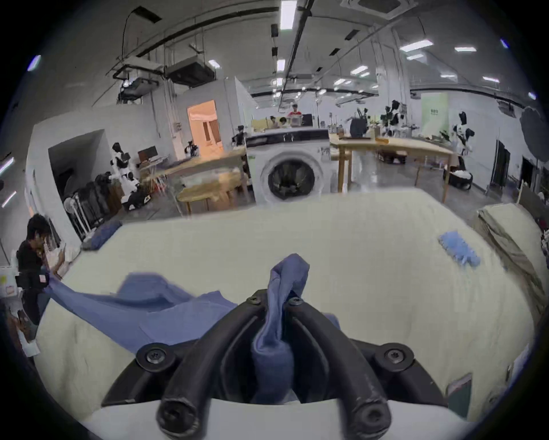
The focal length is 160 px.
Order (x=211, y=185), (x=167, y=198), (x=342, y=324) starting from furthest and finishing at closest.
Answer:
(x=167, y=198)
(x=211, y=185)
(x=342, y=324)

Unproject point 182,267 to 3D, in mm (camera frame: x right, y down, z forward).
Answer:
(-269, 138, 416)

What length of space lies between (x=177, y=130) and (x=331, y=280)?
6.600 m

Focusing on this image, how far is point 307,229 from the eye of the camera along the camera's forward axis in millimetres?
500

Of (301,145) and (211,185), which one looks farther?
(211,185)

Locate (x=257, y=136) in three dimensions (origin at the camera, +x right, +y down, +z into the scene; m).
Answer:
(-0.112, -0.556, 0.993)

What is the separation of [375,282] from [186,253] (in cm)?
53.4

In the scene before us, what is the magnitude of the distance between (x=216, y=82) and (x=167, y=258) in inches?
253.59

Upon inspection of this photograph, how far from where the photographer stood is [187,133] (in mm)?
4962

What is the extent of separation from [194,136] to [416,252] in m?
6.850

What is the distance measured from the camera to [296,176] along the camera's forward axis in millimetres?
1189

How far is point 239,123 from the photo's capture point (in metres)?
5.043

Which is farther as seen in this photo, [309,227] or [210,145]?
[210,145]

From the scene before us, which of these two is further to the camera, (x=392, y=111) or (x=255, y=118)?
(x=255, y=118)

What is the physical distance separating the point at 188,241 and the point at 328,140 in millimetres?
1041

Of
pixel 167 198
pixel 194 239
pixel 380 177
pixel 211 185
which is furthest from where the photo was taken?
pixel 167 198

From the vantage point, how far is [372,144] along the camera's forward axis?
998mm

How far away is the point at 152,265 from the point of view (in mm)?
427

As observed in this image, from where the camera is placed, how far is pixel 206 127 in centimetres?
509.2

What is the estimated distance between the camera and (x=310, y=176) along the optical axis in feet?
3.874

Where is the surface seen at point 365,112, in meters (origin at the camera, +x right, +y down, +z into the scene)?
(3.490, -4.126, 4.728)

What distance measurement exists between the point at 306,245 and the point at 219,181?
1431 mm

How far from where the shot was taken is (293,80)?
17.724 ft
